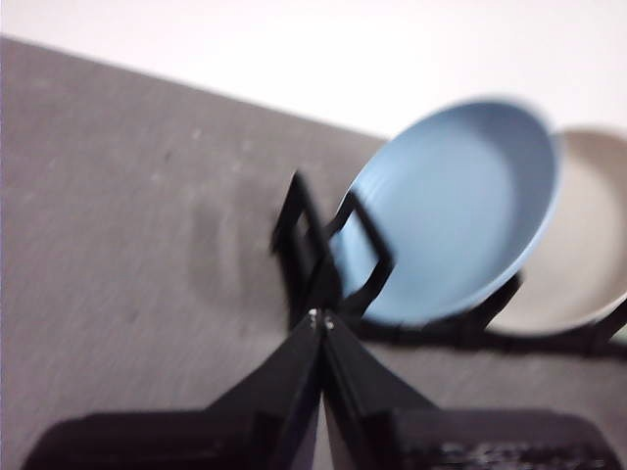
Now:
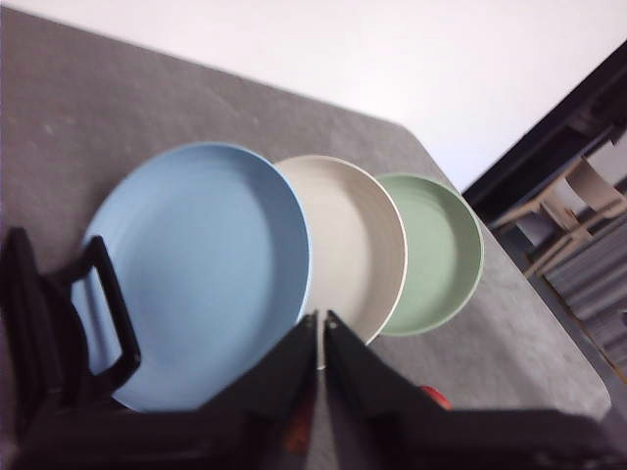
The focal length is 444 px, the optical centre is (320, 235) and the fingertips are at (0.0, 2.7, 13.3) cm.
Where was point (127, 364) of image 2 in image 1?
[385, 267]
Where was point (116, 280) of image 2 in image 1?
[371, 215]
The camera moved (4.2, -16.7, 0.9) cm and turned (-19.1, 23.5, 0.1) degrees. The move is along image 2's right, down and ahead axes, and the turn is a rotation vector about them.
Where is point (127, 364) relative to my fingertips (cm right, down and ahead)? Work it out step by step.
Match in image 1: (385, 267)
Lens distortion: small
With the camera's turn undone = (385, 267) rotated by (19.1, -23.5, -0.1) degrees = (197, 113)
Shift in y = 113 - 364 = -251 px
Pixels from centre = 113 - 235 = -122 px
Depth = (focal length * move down - pixels from centre * move ahead) / shift = (444 * (-16.7) - (-122) * 0.9) / (-251) = (-7414.8 - (-109.8)) / (-251) = -7305 / (-251) = 29.1 cm
Right of the camera = (x - centre x) * depth / focal length = (127 - 320) * 29.1 / 444 = -12.6 cm
Down from the camera = (y - centre y) * depth / focal length = (364 - 235) * 29.1 / 444 = 8.5 cm
Offset = (right, down, depth) - fingertips = (-12.6, 8.5, 29.1) - (0.0, 2.7, 13.3) = (-12.6, 5.8, 15.8) cm
Would closing now pinch that exact spot? no
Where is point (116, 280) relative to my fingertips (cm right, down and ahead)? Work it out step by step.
Match in image 1: (371, 215)
Lens distortion: small
With the camera's turn undone = (371, 215) rotated by (19.1, -23.5, -0.1) degrees = (179, 52)
Shift in y = 52 - 280 = -228 px
Pixels from centre = 52 - 235 = -183 px
Depth = (focal length * move down - pixels from centre * move ahead) / shift = (444 * (-16.7) - (-183) * 0.9) / (-228) = (-7414.8 - (-164.7)) / (-228) = -7250.1 / (-228) = 31.8 cm
Right of the camera = (x - centre x) * depth / focal length = (116 - 320) * 31.8 / 444 = -14.6 cm
Down from the camera = (y - centre y) * depth / focal length = (280 - 235) * 31.8 / 444 = 3.2 cm
Offset = (right, down, depth) - fingertips = (-14.6, 3.2, 31.8) - (0.0, 2.7, 13.3) = (-14.6, 0.5, 18.5) cm
Would closing now pinch that exact spot? no
